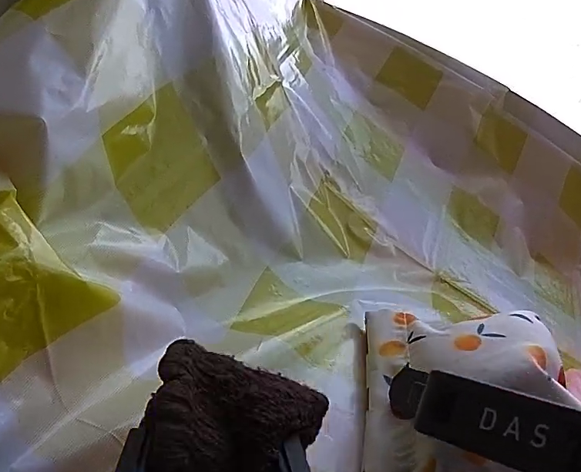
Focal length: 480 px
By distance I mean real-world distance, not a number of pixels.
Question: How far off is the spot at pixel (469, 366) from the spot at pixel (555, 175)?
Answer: It's about 372 mm.

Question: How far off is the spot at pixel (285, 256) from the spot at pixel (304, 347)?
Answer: It's about 68 mm.

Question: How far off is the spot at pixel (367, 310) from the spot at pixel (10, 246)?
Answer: It's about 206 mm.

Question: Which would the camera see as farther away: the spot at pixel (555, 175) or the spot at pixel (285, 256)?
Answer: It would be the spot at pixel (555, 175).

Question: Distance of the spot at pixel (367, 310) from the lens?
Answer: 273 mm, roughly.

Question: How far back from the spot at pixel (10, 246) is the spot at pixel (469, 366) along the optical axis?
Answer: Around 56 mm, I think.

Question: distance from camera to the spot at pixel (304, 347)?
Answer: Close to 222 mm.

